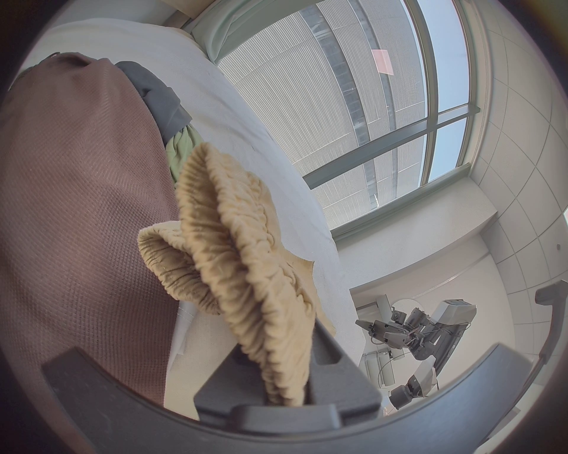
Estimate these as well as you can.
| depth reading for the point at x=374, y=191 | 72.3in. |
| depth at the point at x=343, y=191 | 68.4in. |
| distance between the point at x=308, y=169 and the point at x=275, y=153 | 30.8in. |
